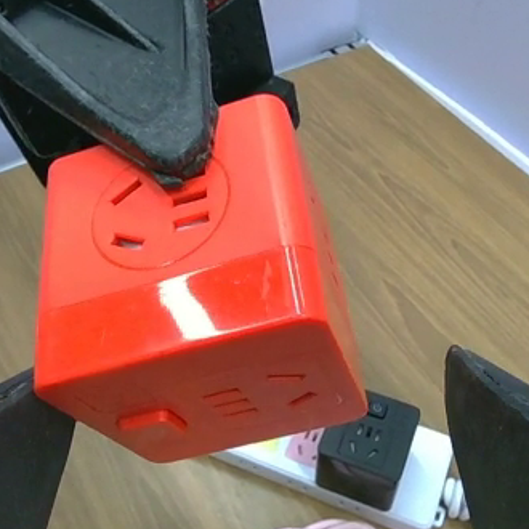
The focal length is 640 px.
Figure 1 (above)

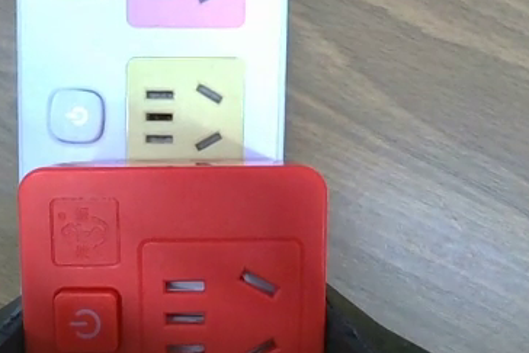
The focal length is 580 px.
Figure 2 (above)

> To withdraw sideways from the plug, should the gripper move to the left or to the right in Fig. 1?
left
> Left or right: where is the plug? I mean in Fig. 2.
left
